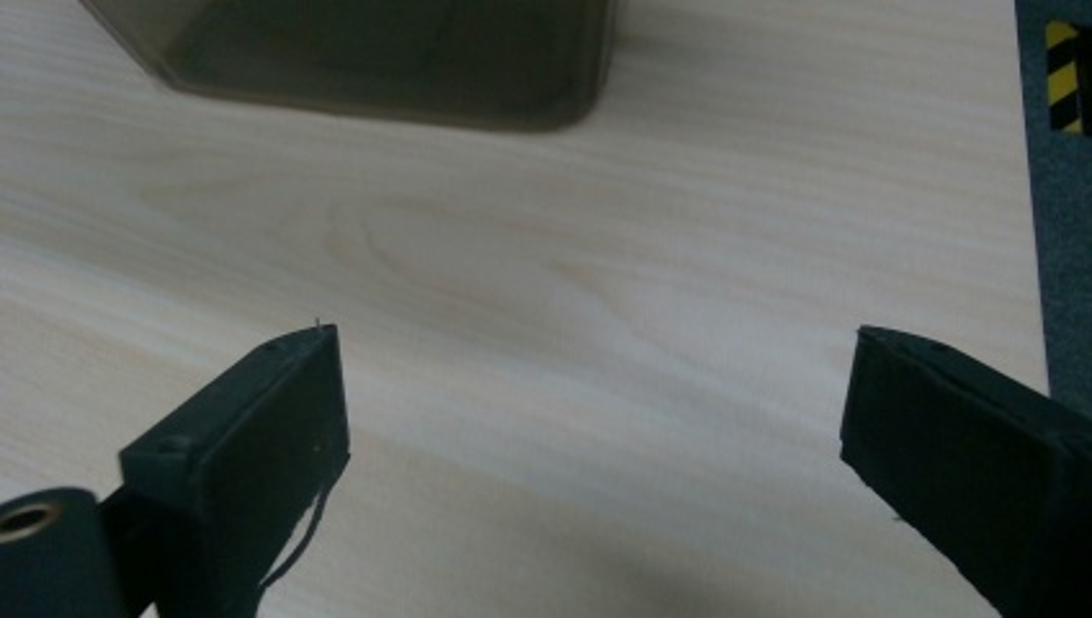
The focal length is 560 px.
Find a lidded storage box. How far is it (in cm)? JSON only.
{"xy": [387, 60], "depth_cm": 19.7}
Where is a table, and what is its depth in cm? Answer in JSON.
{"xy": [619, 271], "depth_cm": 18.0}
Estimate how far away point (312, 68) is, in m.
0.204
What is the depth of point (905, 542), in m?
0.137
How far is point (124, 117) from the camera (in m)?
0.228
